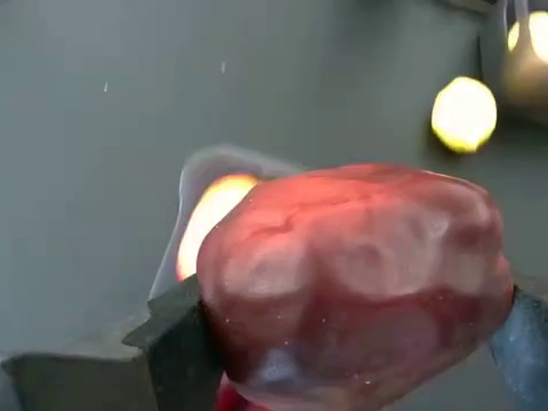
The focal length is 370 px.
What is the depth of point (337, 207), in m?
0.07
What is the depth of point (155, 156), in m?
0.30
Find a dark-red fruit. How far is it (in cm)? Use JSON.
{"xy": [348, 284], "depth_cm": 6.6}
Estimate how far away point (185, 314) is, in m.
0.07
